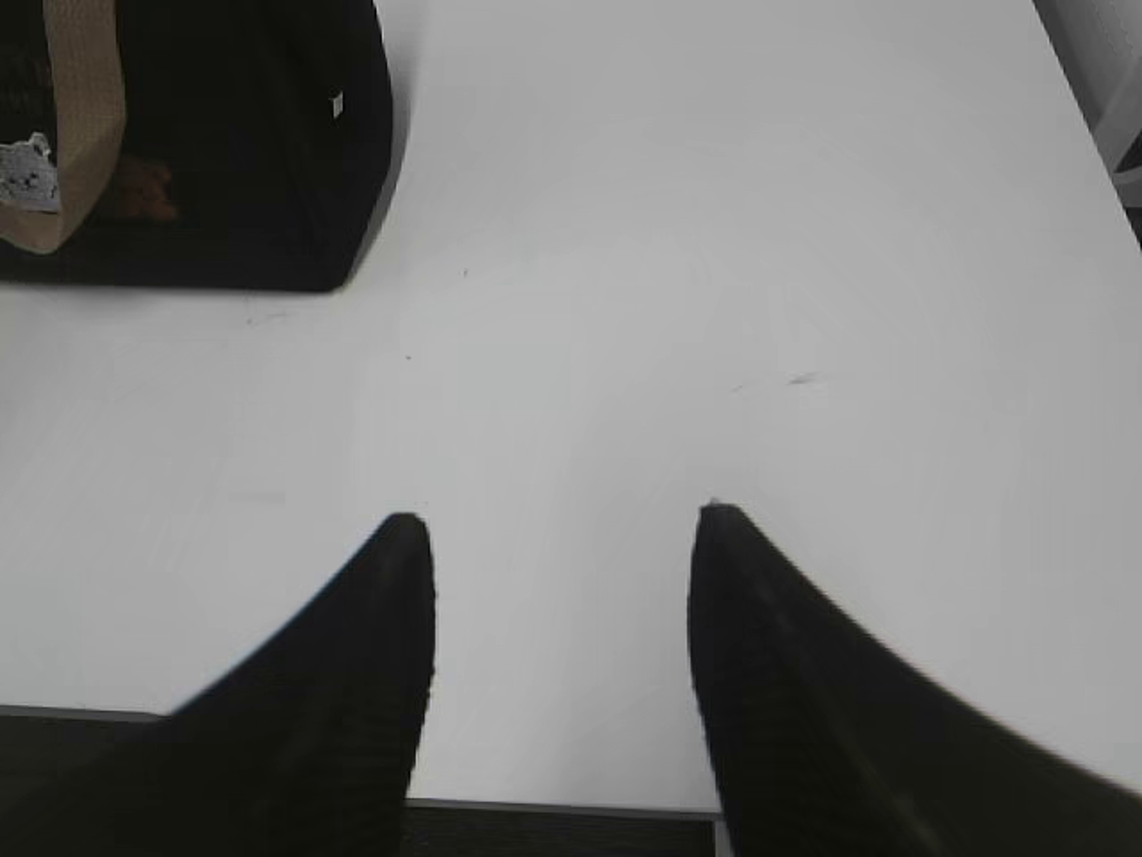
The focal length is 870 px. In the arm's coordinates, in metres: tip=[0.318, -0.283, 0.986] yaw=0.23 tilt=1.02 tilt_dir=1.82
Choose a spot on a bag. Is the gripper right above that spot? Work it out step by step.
Bag: at (231, 145)
Going straight down, the gripper lands at: (581, 827)
Offset right in the image ≈ -0.139 m
Offset up in the image ≈ 0.246 m
Image right, in the arm's axes = (cos(yaw), sin(yaw)) = (cos(0.23), sin(0.23)) = (0.974, 0.228)
Image up, in the arm's axes = (-sin(yaw), cos(yaw)) = (-0.228, 0.974)
Move = offset right · image right + offset up · image up = -0.139 · (0.974, 0.228) + 0.246 · (-0.228, 0.974) = (-0.191, 0.208) m
New position = tip + move = (0.318, -0.283) + (-0.191, 0.208) = (0.127, -0.075) m
Length of the move = √((-0.191)² + 0.208²) = 0.282 m
Lined up (within 0.02 m)? 0.282 ≥ 0.02, so no
